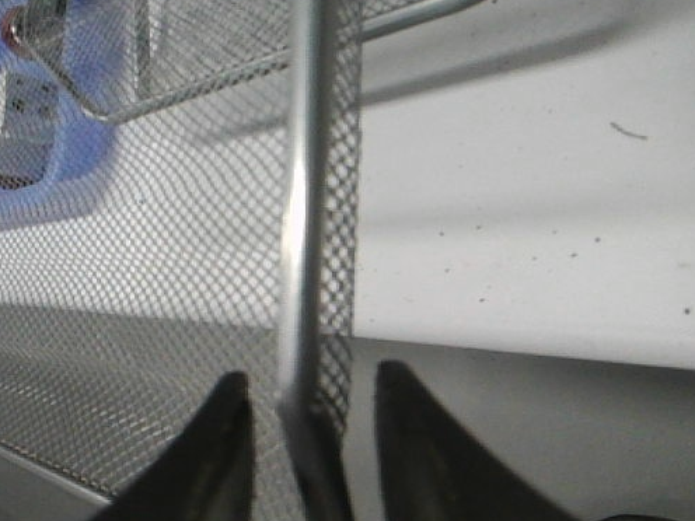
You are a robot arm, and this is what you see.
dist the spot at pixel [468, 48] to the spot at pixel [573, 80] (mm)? 40 mm
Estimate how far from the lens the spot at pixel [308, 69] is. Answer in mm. 87 mm
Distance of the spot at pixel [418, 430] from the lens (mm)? 90 mm
